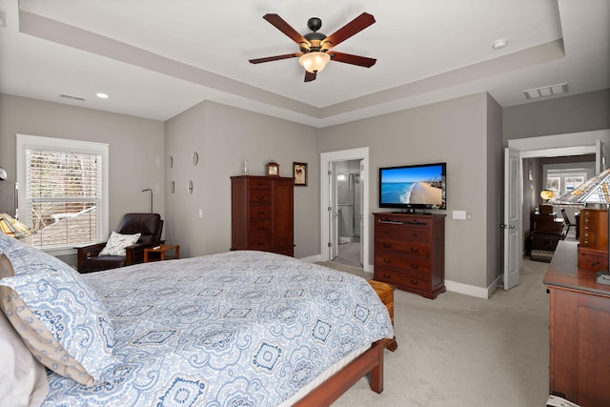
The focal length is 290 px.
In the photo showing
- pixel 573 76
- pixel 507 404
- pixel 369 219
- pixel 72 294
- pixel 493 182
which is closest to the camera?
pixel 72 294

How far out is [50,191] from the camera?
4160 millimetres

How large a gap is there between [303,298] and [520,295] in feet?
12.1

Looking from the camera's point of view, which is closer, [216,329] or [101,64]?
[216,329]

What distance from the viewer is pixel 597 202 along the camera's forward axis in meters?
1.42

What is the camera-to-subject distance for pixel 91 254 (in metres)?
4.05

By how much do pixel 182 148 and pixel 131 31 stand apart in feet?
6.68

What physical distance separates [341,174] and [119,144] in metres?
5.33

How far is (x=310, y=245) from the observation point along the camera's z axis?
18.3 ft

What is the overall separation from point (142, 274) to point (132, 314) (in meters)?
0.77

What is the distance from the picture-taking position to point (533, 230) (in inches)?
260

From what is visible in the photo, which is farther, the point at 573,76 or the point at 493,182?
the point at 493,182

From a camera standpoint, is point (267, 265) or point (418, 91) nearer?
point (267, 265)

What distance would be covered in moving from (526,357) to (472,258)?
5.33ft

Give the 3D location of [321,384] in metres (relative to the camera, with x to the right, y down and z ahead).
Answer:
(0.09, 0.94, 1.52)

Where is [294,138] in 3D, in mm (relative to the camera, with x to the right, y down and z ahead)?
(-181, -1173, 5301)

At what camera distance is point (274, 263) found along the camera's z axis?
2385 mm

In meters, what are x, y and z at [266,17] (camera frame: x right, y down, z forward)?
(-0.26, -1.27, 2.00)

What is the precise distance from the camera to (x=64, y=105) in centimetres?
421

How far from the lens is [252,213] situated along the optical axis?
13.7 feet

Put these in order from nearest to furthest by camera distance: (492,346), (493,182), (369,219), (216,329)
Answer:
(216,329), (492,346), (493,182), (369,219)

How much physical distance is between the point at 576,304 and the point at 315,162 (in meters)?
4.51

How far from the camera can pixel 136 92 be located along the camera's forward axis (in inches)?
150
